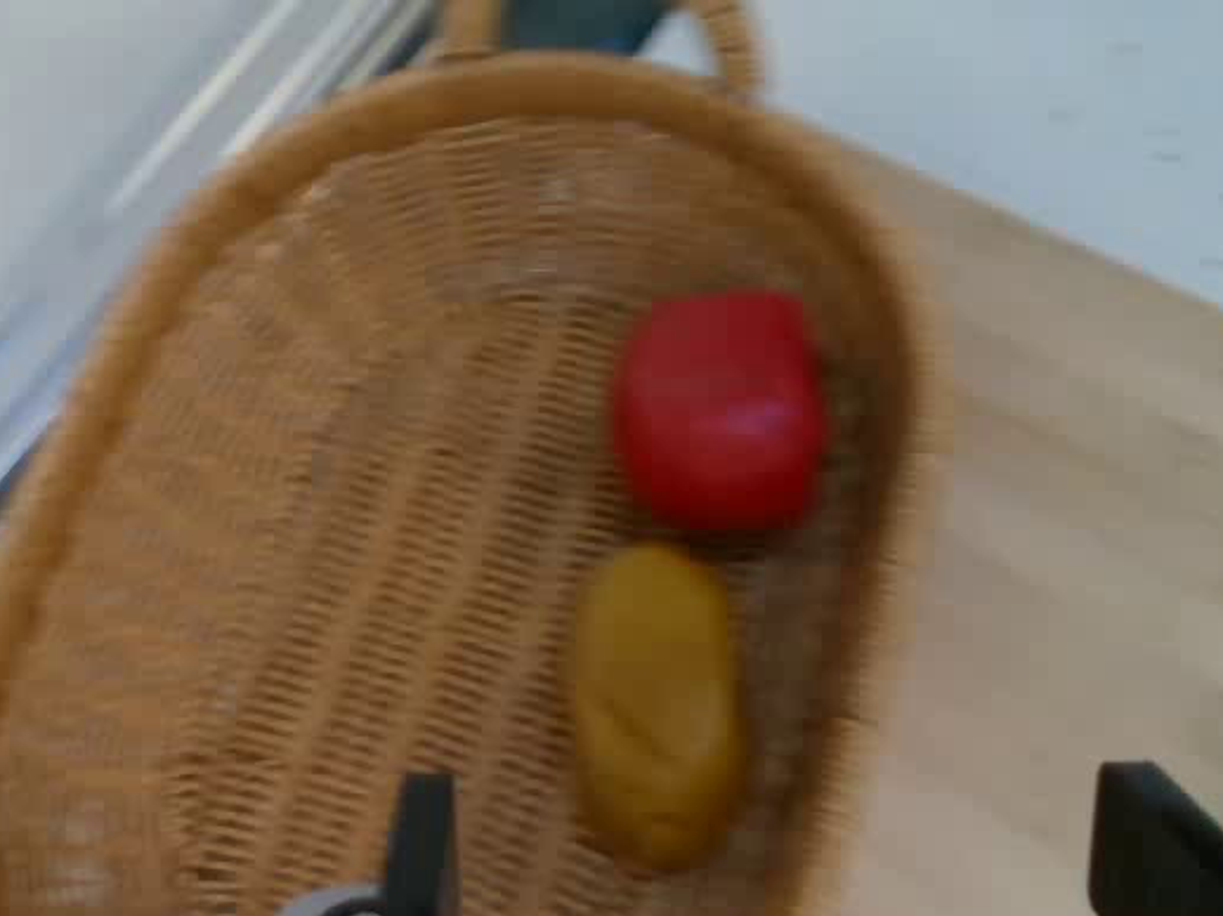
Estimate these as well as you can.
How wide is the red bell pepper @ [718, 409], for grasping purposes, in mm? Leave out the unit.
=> 63
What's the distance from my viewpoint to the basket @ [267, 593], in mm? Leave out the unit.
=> 490
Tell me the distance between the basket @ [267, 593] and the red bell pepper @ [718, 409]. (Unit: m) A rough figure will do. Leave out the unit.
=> 0.17
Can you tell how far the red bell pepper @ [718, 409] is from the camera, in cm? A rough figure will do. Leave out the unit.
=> 41
